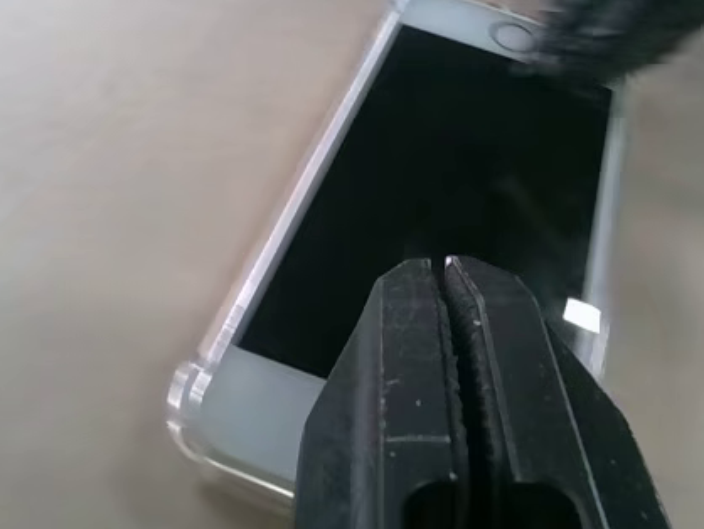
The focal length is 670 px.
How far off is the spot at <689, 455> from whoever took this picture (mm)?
94 mm.

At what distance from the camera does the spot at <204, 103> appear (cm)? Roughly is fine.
12 cm.

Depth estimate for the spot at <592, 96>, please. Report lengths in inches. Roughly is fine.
5 in.

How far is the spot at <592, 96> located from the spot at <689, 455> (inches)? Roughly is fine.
3 in.

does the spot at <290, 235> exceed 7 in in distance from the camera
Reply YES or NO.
NO.

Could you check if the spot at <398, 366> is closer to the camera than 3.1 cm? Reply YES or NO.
NO.

